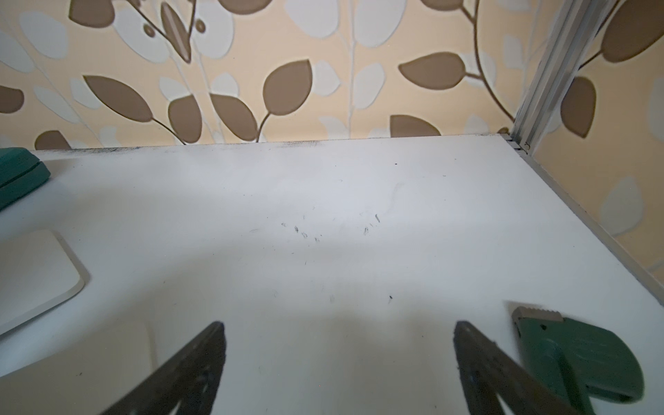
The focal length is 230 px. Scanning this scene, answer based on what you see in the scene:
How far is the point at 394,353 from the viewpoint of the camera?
0.599 feet

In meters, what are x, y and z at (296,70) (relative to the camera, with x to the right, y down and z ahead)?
(-0.071, -0.217, 0.407)

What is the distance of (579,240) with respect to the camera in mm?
247

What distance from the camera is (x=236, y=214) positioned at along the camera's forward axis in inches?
12.40

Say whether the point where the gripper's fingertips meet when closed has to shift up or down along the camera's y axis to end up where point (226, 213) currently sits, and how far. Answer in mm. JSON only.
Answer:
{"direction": "up", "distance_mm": 37}

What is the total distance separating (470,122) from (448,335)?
386 mm

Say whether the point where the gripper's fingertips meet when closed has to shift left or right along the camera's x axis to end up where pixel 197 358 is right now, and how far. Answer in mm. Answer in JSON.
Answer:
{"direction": "left", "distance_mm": 49}

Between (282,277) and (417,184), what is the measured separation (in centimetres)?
21.8

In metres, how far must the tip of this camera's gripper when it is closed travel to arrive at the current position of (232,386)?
0.14

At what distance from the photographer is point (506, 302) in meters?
0.20

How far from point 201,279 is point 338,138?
0.34 metres

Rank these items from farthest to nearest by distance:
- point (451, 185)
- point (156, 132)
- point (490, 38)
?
point (156, 132), point (490, 38), point (451, 185)

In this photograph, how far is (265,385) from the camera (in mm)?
173

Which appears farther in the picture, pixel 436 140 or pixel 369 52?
pixel 436 140

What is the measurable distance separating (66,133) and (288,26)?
1.795 ft

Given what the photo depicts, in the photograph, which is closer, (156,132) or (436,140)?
(436,140)

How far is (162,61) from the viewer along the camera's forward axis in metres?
0.41

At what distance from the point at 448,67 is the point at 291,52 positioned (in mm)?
263

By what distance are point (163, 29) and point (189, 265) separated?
37.4 cm

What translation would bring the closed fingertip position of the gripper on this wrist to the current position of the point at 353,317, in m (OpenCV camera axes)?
(0.013, 0.043, 0.110)

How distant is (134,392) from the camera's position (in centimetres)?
6.4

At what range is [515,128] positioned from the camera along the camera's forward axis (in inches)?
16.53

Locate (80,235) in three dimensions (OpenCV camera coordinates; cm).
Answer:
(-33.8, 4.0, 30.5)

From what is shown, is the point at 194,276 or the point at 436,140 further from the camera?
the point at 436,140

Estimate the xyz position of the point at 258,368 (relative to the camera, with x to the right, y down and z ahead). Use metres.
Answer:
(-0.062, 0.121, 0.181)

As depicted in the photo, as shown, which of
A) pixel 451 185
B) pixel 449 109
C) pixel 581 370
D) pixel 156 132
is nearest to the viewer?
pixel 581 370

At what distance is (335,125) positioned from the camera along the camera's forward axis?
1.509 ft
